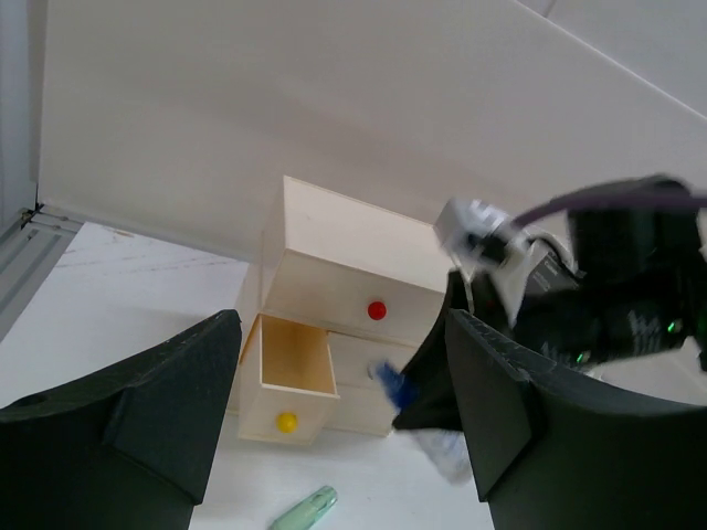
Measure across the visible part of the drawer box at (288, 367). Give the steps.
True span ≈ 11.8 cm
Opposite edges: (288, 321), (288, 443)
Span in the image = 443 − 321 = 122 px
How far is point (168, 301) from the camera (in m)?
0.612
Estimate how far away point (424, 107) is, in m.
0.694
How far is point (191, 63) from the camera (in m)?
0.607
